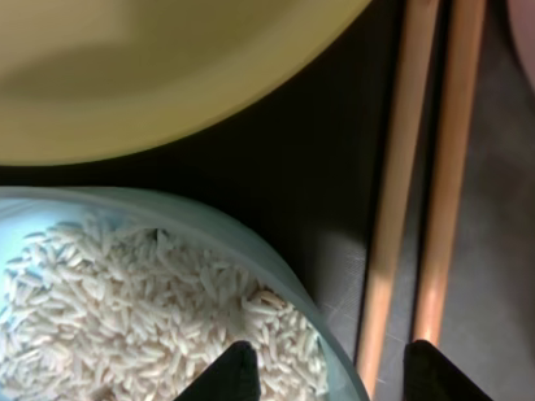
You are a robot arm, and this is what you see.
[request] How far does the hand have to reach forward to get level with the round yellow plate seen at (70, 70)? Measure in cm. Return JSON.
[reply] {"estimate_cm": 3.7}
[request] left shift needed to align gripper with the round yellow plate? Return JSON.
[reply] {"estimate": true}
